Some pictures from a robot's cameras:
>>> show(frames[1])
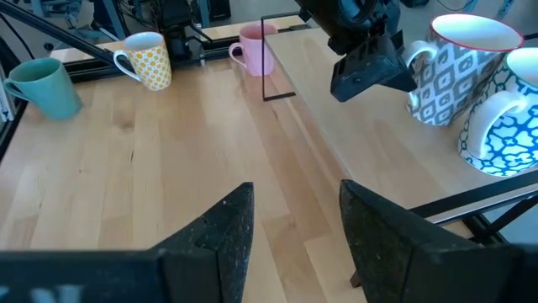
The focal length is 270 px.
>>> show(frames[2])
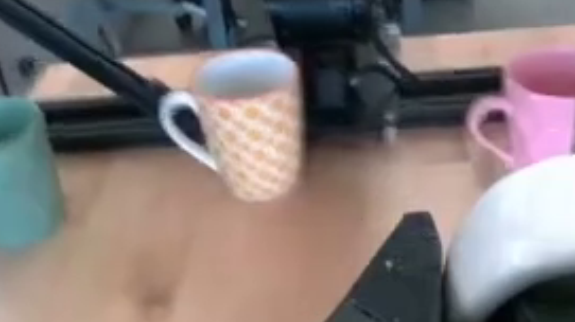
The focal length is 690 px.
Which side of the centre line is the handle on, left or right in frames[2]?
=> Left
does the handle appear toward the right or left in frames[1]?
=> Right
